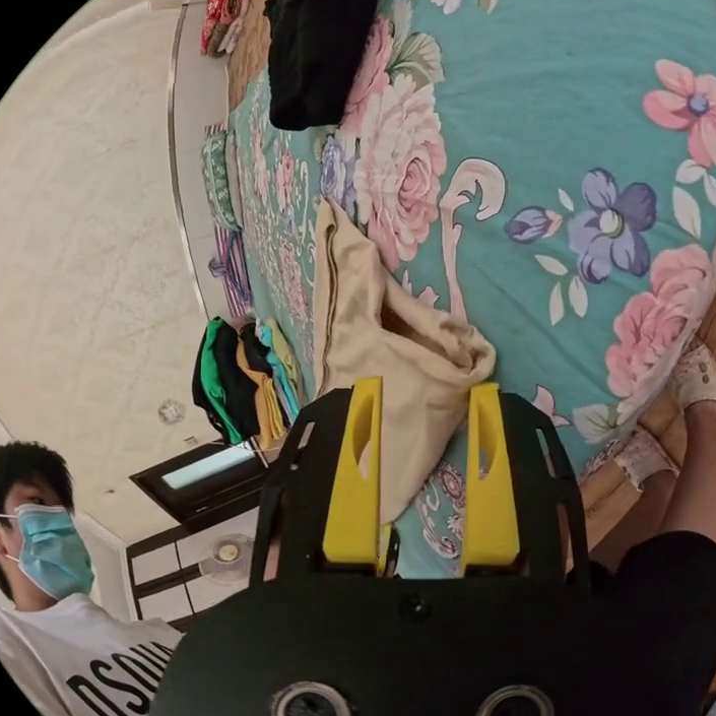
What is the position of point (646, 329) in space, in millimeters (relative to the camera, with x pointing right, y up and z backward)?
(120, 16, -80)

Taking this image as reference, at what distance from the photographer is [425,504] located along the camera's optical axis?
313mm

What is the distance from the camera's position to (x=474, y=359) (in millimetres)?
171

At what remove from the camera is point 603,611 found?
2.7cm

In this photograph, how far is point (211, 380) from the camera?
80.7 centimetres

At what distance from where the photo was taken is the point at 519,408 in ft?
0.28

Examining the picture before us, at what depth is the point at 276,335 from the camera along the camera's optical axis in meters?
1.07

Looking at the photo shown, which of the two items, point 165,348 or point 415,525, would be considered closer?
point 415,525

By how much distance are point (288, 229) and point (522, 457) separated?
625 mm

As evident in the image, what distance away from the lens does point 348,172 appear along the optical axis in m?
0.28

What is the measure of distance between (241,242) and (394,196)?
1.70 metres

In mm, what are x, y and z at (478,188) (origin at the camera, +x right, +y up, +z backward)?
(62, 96, -135)

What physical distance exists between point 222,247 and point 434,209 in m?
1.86

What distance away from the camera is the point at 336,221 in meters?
0.33

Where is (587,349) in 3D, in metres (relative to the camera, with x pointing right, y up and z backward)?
(0.107, 0.006, -0.106)

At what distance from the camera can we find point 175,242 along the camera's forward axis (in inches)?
60.81

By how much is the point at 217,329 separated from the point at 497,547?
1.05m

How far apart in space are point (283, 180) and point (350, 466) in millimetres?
620

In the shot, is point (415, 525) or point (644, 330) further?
point (415, 525)

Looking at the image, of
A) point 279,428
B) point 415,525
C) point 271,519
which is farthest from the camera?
point 279,428

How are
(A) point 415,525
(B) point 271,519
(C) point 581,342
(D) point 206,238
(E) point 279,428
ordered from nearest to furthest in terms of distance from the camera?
(B) point 271,519, (C) point 581,342, (A) point 415,525, (E) point 279,428, (D) point 206,238

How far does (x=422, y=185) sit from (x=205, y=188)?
5.706ft
